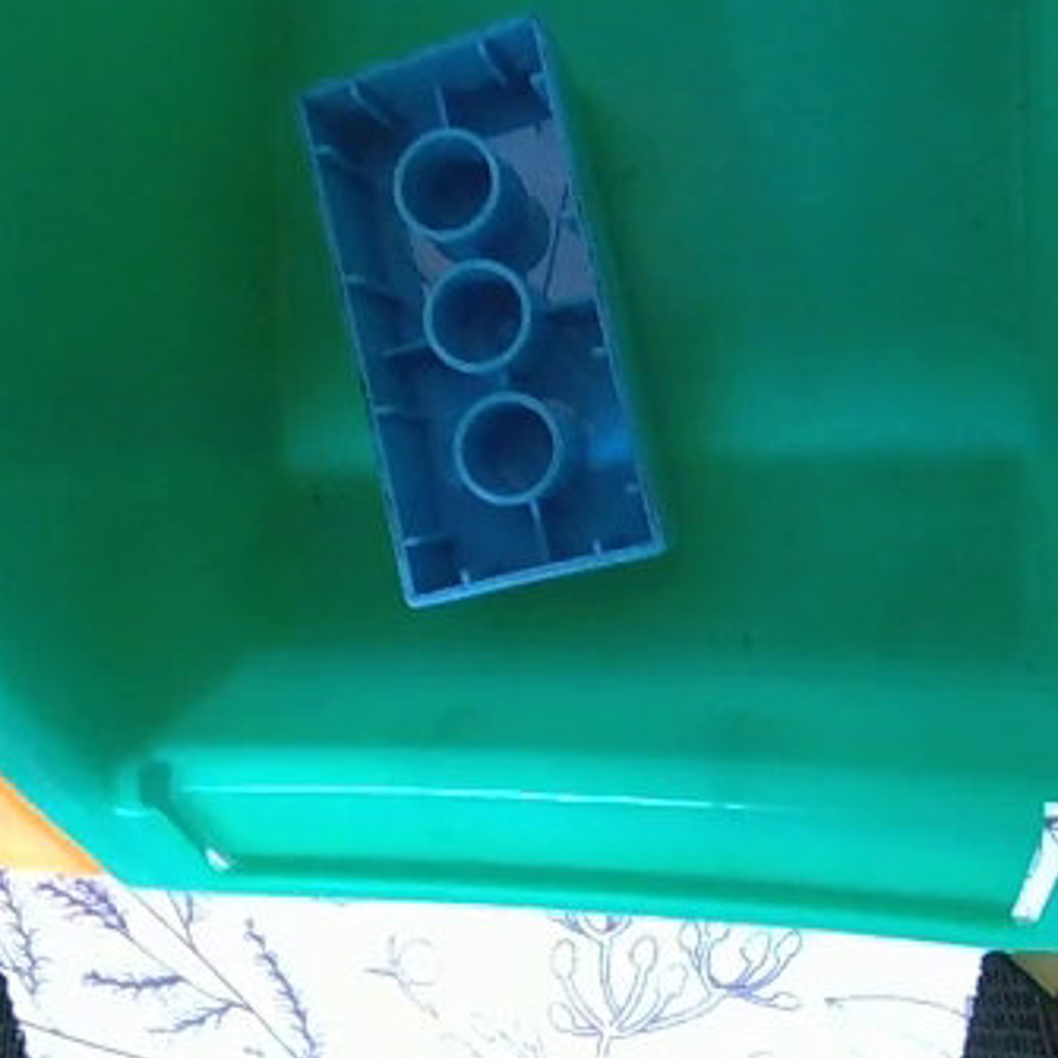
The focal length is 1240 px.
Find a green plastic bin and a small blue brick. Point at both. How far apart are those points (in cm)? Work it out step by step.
Green plastic bin: pixel (1009, 108), depth ≈ 14.9 cm
Small blue brick: pixel (516, 478), depth ≈ 14.8 cm
Difference in the image plane ≈ 7.5 cm
Depth difference = 14.9 − 14.8 = 0.1 cm
Total distance = √(difference in the image plane² + depth difference²) = √(7.5² + 0.1²) = 7.5 cm
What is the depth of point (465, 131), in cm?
15.1
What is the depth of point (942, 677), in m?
0.151
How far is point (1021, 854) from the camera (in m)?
0.115
